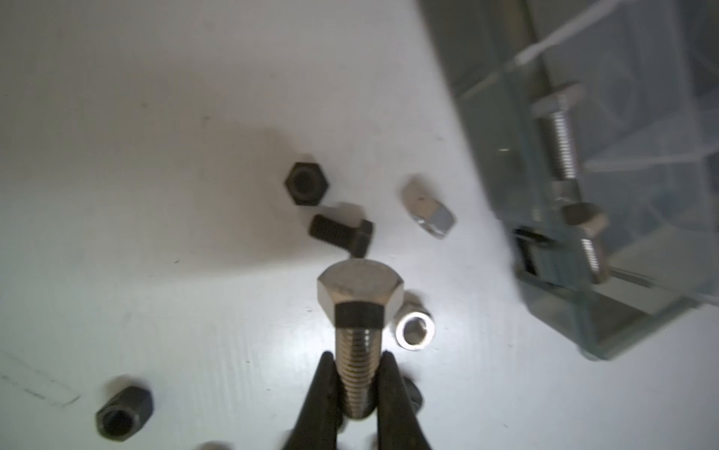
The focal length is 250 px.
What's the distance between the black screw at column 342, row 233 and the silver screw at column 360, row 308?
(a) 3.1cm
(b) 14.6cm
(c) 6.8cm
(c) 6.8cm
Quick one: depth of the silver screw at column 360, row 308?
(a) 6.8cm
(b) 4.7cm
(a) 6.8cm
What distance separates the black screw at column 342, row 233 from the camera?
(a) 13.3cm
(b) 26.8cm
(a) 13.3cm
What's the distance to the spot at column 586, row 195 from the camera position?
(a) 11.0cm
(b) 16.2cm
(b) 16.2cm
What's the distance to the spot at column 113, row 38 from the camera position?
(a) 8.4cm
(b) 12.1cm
(b) 12.1cm
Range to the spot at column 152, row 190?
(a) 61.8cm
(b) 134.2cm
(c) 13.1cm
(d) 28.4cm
(c) 13.1cm
